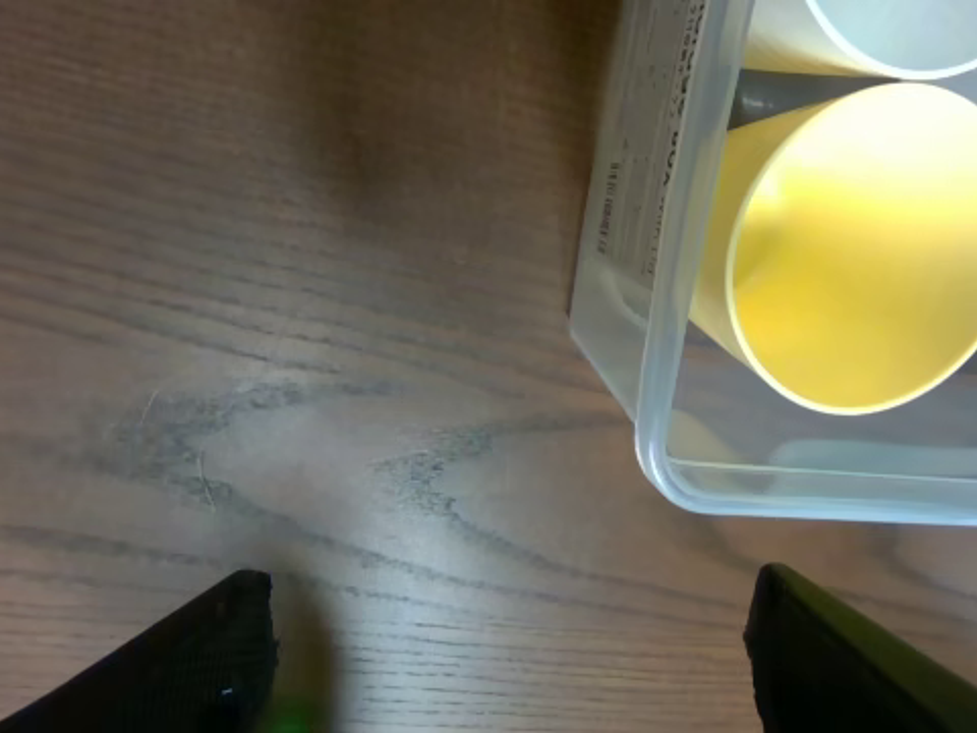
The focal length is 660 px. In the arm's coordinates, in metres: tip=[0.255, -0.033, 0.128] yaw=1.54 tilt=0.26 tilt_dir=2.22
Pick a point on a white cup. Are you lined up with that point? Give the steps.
White cup: at (906, 39)
Where the gripper would land: (412, 346)
Offset right in the image ~ 0.101 m
Offset up in the image ~ 0.086 m
Image right, in the arm's axes = (cos(yaw), sin(yaw)) = (cos(1.54), sin(1.54)) = (0.031, 1.000)
Image up, in the arm's axes = (-sin(yaw), cos(yaw)) = (-1.000, 0.031)
Move = offset right * image right + offset up * image up = 0.101 * (0.031, 1.000) + 0.086 * (-1.000, 0.031) = (-0.083, 0.104) m
Target = tip + move = (0.255, -0.033) + (-0.083, 0.104) = (0.172, 0.071) m
Length of the move = sqrt((-0.083)**2 + 0.104**2) = 0.133 m
Lined up (within 0.02 m)? 0.133 >= 0.02, so no
